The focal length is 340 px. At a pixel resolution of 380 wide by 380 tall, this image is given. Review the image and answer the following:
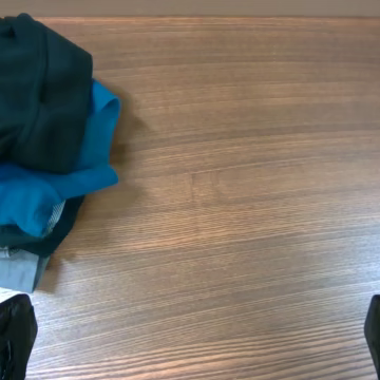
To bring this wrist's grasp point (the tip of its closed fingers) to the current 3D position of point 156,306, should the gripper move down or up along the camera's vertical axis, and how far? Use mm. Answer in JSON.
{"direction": "down", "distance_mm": 110}

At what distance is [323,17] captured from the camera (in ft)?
1.978

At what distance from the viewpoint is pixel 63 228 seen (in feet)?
1.271

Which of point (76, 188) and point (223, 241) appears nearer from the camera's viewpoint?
point (76, 188)

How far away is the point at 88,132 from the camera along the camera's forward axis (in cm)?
39.5

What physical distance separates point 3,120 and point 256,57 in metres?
0.404

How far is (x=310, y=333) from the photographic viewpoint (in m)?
0.435

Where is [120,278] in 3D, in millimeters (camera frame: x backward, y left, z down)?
(-429, 86, 111)

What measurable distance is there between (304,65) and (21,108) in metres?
0.444

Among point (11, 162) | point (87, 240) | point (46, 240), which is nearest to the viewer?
point (11, 162)

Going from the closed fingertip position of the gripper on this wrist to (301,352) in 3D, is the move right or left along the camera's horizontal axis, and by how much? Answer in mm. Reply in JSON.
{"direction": "right", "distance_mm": 139}

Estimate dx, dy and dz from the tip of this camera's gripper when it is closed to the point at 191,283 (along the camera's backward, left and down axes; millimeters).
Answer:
(-342, 1, 85)

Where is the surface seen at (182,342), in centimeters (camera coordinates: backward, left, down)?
(-41.5, 0.9, 18.5)

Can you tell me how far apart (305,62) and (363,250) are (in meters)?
0.321

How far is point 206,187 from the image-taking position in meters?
0.479

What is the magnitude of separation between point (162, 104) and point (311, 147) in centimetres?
23.7

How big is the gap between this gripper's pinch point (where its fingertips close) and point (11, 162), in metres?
0.285

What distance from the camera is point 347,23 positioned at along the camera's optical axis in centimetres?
60.6

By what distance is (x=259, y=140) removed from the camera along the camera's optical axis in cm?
51.2

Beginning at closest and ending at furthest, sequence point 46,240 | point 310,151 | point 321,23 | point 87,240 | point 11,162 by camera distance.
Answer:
point 11,162
point 46,240
point 87,240
point 310,151
point 321,23

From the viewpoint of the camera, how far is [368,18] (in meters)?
0.617

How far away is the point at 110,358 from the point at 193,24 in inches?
19.91

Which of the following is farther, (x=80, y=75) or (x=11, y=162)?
(x=80, y=75)

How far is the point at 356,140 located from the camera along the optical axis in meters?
0.532

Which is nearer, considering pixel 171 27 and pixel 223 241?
pixel 223 241

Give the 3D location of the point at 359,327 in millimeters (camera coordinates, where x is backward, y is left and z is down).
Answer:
(-444, -226, 184)
